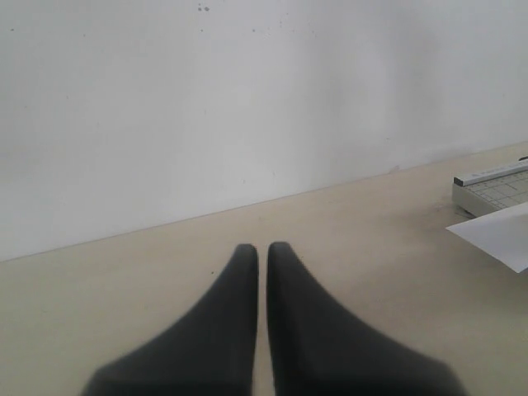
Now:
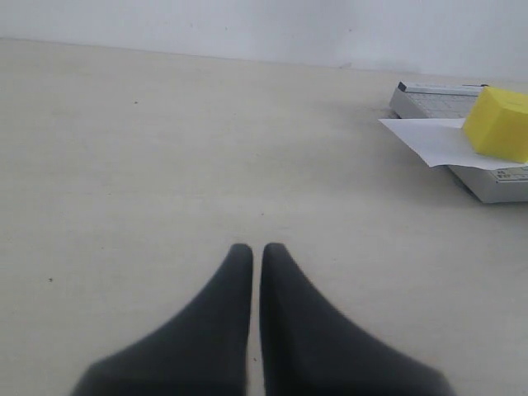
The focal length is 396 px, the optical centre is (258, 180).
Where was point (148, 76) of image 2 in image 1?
[216, 234]
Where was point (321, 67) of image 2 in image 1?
[370, 176]
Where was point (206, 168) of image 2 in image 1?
hidden
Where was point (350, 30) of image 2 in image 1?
[387, 137]
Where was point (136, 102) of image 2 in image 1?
[211, 266]
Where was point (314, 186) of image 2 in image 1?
[402, 318]
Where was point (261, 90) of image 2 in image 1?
[320, 218]
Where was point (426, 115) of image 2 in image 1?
[495, 207]
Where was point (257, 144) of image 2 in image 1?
[332, 282]
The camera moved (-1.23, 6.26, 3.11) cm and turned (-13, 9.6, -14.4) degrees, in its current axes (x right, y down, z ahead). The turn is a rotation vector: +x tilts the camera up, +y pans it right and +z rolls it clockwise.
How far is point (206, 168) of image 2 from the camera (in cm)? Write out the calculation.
In image 1: hidden, so can't triangulate
Estimated depth: about 42.2 cm
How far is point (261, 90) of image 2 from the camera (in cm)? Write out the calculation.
In image 1: (320, 218)
Lens distortion: small
Without the rotation = (320, 218) rotated by (13, -9.6, 14.4) degrees = (254, 134)
Shift in y = 134 - 90 = 44 px
Pixels from centre = 134 - 180 = -46 px
Depth = (focal length * move down - pixels from centre * move ahead) / shift = (396 * 6.26 - (-46) * 3.11) / 44 = (2478.96 - (-143.06)) / 44 = 2622.02 / 44 = 59.6 cm
